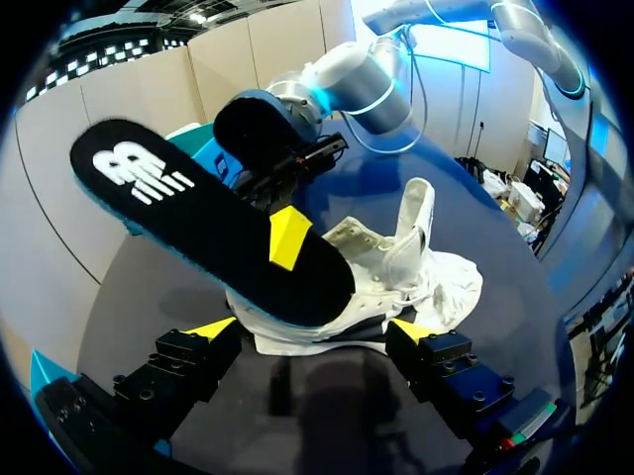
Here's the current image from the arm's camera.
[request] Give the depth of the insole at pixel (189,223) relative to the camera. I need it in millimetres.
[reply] 90 millimetres
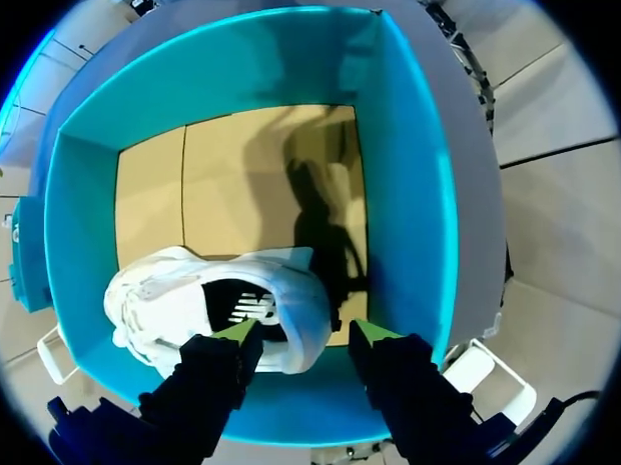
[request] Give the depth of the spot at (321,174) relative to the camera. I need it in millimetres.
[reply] 217 millimetres
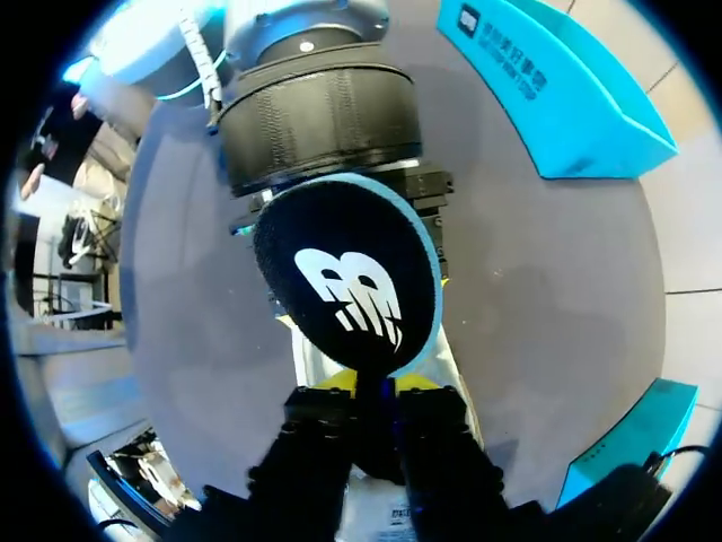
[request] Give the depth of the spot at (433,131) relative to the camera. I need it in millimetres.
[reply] 219 millimetres
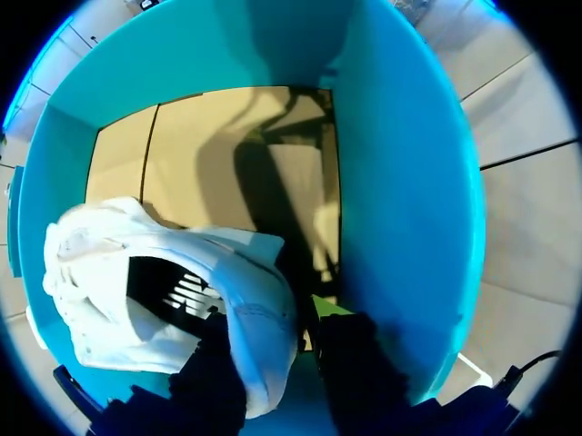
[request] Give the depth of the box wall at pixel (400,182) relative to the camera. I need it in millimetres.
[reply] 76 millimetres
